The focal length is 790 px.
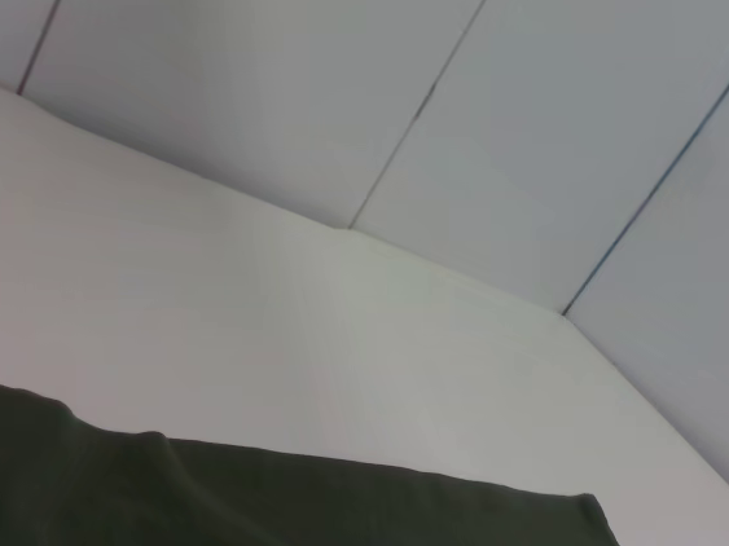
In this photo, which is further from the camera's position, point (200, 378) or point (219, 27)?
point (219, 27)

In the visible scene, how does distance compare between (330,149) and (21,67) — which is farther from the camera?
(330,149)

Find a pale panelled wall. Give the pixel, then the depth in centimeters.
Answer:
[471, 108], 96.5 centimeters

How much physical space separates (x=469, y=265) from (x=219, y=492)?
71.0 centimetres

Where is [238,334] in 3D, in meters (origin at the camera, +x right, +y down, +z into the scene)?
(-0.095, 0.047, 0.598)

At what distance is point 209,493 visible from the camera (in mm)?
420

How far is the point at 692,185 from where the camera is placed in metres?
1.101

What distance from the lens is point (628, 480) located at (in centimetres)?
77.0

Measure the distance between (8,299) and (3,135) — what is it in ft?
0.840

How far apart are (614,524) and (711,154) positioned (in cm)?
62.1

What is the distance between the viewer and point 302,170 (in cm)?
91.8

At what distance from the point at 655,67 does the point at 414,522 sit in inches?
30.07

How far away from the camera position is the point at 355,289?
814 millimetres

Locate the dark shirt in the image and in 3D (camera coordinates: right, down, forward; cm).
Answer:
[275,507], at (-4.9, 13.0, 43.8)

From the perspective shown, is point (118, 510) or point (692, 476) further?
point (692, 476)

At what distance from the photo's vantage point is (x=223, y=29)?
80.5 centimetres

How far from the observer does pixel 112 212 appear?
0.662 m

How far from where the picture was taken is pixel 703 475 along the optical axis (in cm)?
91.2

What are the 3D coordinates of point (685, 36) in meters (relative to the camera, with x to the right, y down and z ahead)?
(0.413, -0.305, 1.027)
